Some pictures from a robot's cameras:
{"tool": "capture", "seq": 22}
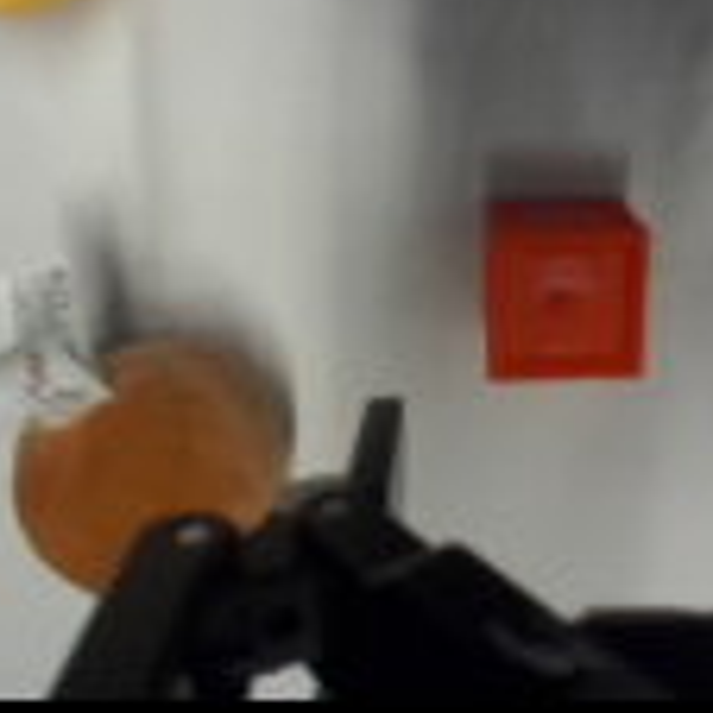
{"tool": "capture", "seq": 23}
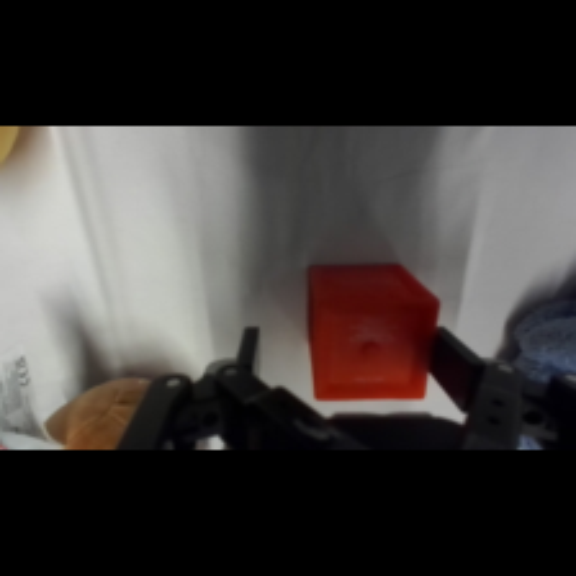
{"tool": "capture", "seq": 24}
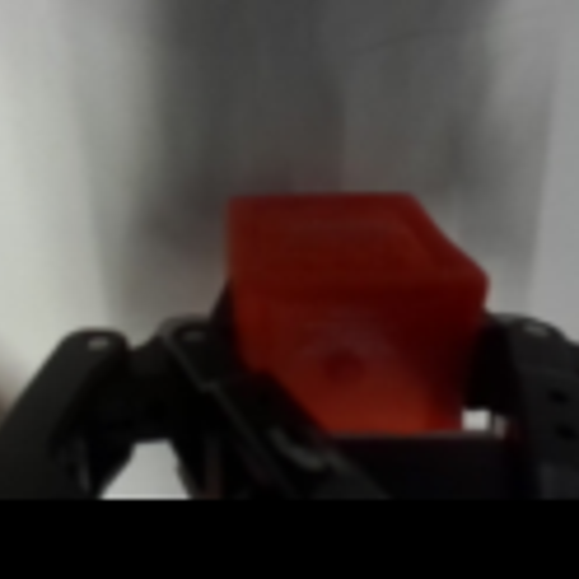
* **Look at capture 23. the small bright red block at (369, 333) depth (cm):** 14
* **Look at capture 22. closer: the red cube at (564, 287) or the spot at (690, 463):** red cube at (564, 287)
